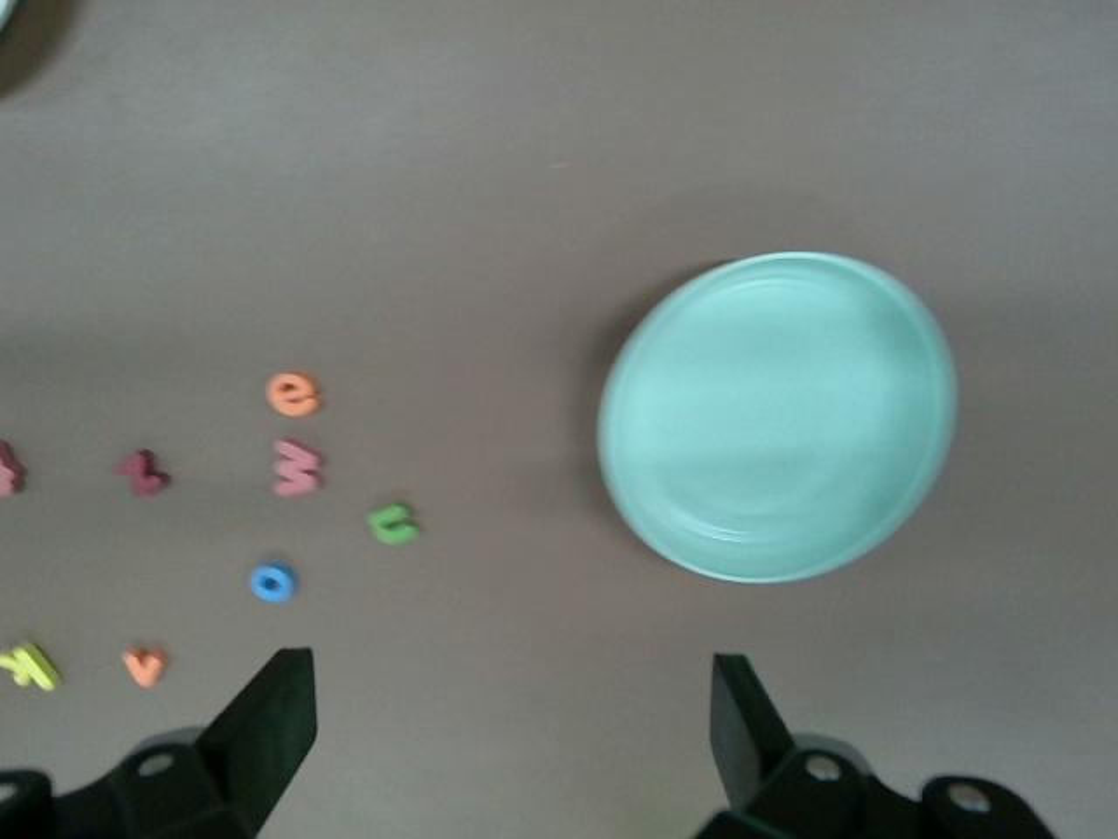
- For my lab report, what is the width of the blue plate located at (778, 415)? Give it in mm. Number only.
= 205
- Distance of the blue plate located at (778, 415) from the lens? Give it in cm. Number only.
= 40.1
